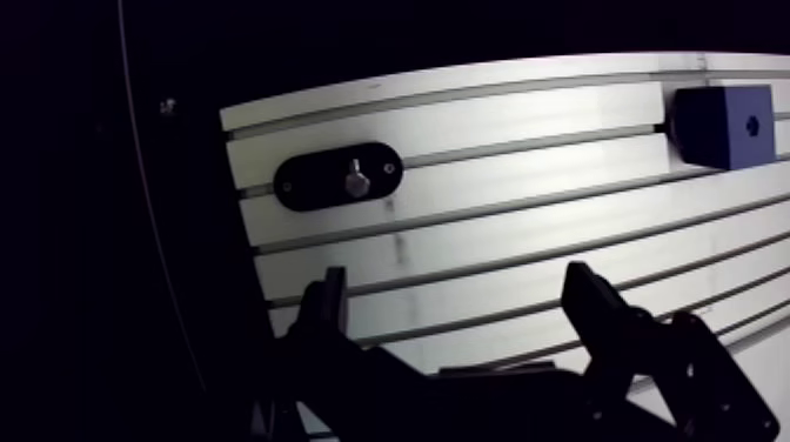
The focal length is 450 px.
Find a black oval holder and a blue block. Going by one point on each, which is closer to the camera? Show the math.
Black oval holder: pixel (339, 176), depth ≈ 35.0 cm
Blue block: pixel (723, 126), depth ≈ 30.1 cm
Compare the depths: 30.1 < 35.0
Closer: blue block
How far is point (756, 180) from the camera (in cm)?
37.9
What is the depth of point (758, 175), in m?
0.38
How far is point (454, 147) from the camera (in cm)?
36.3
